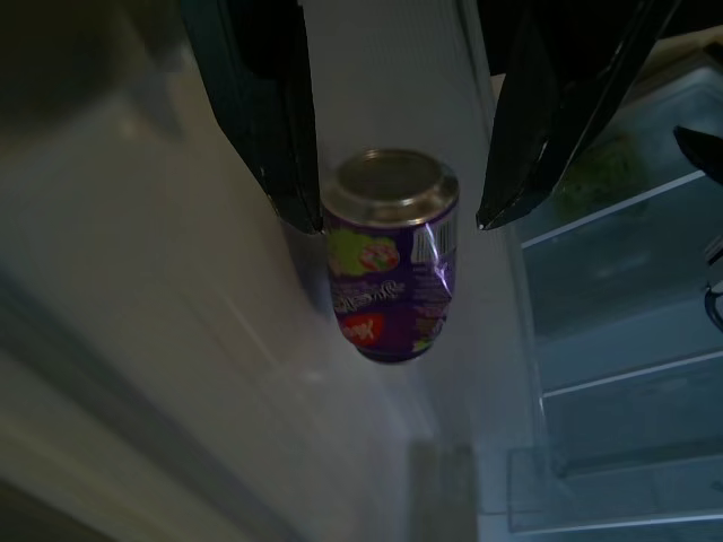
Query: What's the range from the camera to the spot at x=524, y=112? Answer in a sentence.
Result: It's roughly 8.1 cm from the lens.
Query: Is the spot at x=423, y=165 more in the foreground than the spot at x=475, y=443?
Result: Yes.
Query: please estimate depth for the spot at x=346, y=169
Answer in a sentence.
Result: The camera is 16.6 cm from the spot at x=346, y=169.
Query: is the spot at x=436, y=492 more distant from the lens than the spot at x=443, y=171
Result: Yes.
